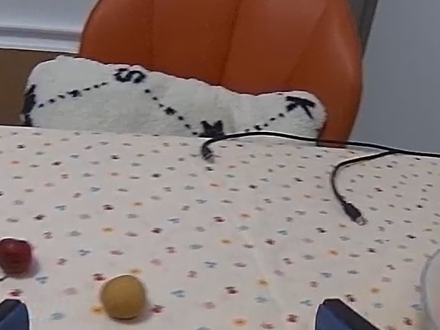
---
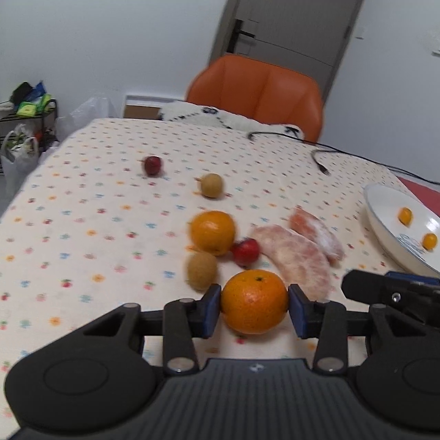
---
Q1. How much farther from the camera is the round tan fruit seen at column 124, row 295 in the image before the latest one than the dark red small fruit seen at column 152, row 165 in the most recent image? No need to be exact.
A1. 45 millimetres.

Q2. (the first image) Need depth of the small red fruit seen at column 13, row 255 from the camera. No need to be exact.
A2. Approximately 329 millimetres.

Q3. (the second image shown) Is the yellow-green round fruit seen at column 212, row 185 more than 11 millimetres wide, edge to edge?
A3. Yes.

